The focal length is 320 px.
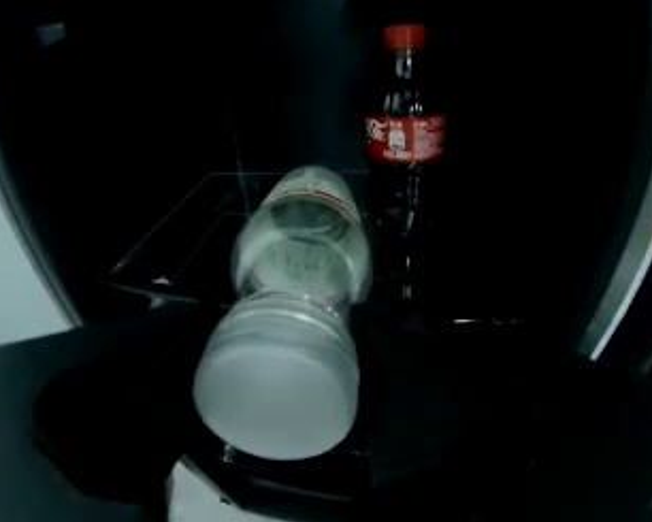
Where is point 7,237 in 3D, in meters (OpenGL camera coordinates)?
(-0.533, -0.004, -0.404)

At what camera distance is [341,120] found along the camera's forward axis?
14.63 inches

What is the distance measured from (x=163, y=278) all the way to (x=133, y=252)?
0.158ft

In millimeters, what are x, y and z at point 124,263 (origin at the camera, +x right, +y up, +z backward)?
(-179, -11, -262)

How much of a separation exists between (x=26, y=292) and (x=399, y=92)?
26.36 inches

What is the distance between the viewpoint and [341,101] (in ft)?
1.165

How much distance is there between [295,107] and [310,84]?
36 millimetres

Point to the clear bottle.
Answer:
(284,333)

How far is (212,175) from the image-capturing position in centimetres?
38.4

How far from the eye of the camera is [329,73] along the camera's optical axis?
0.334 m

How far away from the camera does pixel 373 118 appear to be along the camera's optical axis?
206 millimetres

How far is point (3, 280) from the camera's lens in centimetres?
40.8

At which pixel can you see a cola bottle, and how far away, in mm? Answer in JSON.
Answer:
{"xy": [405, 141], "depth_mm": 202}

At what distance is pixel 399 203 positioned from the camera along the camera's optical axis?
0.239 metres

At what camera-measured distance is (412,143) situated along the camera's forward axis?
0.662 feet
